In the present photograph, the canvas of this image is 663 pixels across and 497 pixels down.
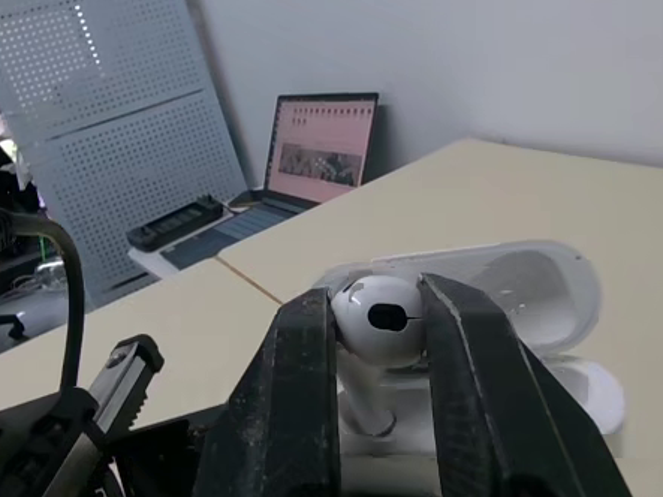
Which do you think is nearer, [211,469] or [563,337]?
[211,469]

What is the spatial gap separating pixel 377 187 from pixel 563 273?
2.206 ft

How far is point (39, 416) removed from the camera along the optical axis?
0.421 ft

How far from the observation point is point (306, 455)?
6.1 centimetres

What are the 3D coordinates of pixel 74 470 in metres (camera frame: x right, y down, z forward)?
(-0.055, 0.048, 0.124)

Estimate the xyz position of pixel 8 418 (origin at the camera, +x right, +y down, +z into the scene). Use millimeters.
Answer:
(-73, 38, 130)

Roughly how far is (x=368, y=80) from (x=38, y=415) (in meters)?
0.924

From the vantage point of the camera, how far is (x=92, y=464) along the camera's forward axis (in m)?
0.131

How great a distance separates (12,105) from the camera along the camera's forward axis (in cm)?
125.8

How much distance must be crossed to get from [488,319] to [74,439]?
9.7 cm

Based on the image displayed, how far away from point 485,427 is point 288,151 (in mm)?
1138

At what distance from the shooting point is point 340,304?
3.76 inches

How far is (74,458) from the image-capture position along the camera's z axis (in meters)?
0.125

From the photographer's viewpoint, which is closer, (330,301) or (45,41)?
(330,301)

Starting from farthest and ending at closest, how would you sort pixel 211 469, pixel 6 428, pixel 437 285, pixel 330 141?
pixel 330 141 → pixel 6 428 → pixel 437 285 → pixel 211 469

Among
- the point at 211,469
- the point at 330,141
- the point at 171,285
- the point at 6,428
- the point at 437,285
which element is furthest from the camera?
the point at 330,141

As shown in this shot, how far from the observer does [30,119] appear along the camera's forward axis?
1282 mm

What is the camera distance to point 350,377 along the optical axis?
0.331 feet

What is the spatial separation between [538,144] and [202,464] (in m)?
0.792

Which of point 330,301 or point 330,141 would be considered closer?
point 330,301

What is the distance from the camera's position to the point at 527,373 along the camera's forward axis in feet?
0.229

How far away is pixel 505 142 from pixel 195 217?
25.98 inches

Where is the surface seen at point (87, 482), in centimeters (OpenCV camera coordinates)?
(-5.4, 5.2, 12.7)
